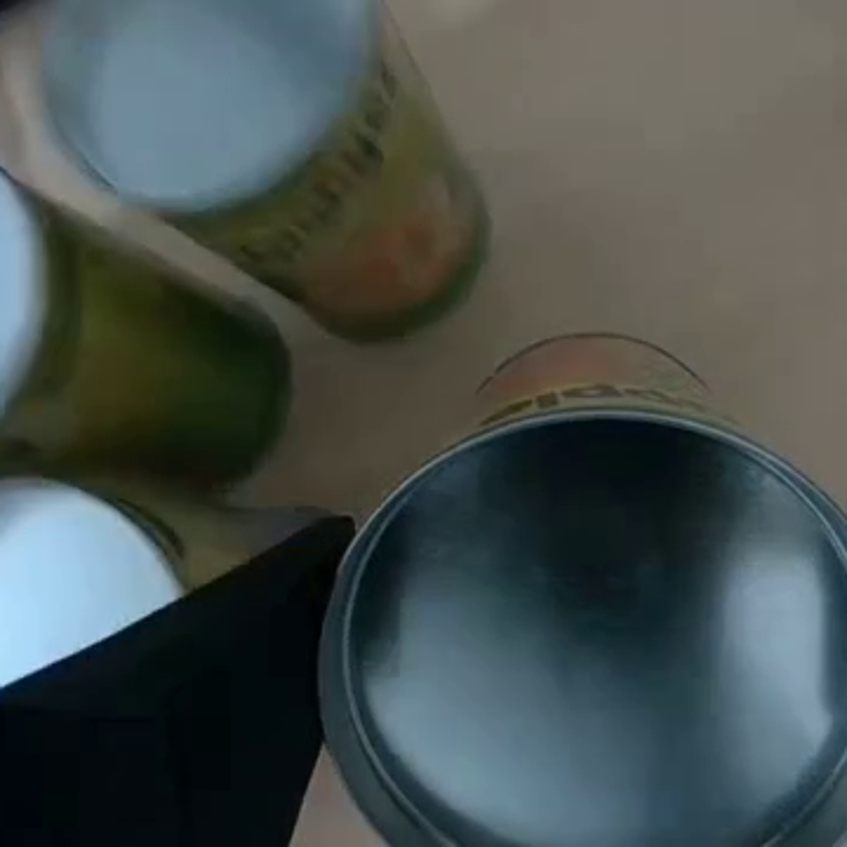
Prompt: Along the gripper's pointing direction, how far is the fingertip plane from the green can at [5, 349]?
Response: ~0.037 m

